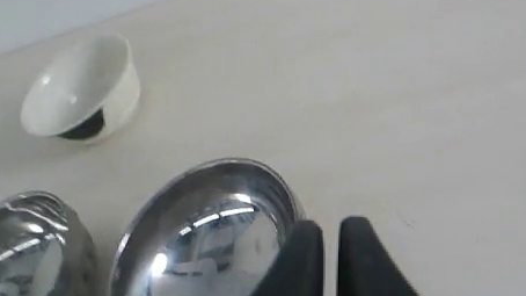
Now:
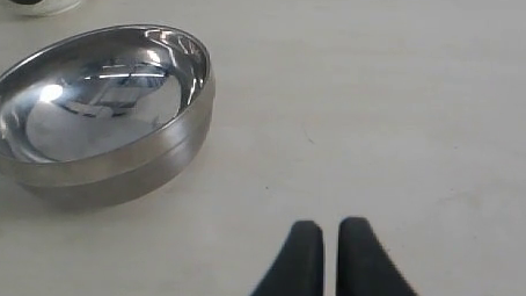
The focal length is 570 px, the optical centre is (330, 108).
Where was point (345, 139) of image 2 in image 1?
[441, 214]
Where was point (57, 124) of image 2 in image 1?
[174, 295]
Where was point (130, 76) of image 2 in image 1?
[220, 216]
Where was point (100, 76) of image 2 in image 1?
[192, 225]
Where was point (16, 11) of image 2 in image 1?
[81, 143]
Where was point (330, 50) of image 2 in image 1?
[390, 103]
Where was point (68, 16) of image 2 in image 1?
[129, 130]
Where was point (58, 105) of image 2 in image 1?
[168, 273]
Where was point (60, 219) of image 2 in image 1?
out of view
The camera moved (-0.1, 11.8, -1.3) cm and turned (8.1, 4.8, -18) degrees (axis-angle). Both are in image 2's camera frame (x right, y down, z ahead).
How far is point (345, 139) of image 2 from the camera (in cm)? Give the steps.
In image 1: (441, 214)
Lens distortion: small
Corrected for the turn = (441, 214) rotated by (-8.1, -4.8, 18) degrees = (344, 320)
Shift in y = 320 - 139 = 181 px
Pixels from centre = 320 - 108 = 212 px
Depth = (focal length * move down - pixels from centre * move ahead) / shift = (570 * 11.8 - 212 * (-1.3)) / 181 = (6726 - (-275.6)) / 181 = 7001.6 / 181 = 38.7 cm
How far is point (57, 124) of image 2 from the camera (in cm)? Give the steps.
In image 1: (174, 295)
Lens distortion: small
Corrected for the turn = (174, 295) rotated by (-8.1, -4.8, 18) degrees = (44, 324)
Shift in y = 324 - 124 = 200 px
Pixels from centre = 324 - 108 = 216 px
Depth = (focal length * move down - pixels from centre * move ahead) / shift = (570 * 11.8 - 216 * (-1.3)) / 200 = (6726 - (-280.8)) / 200 = 7006.8 / 200 = 35.0 cm
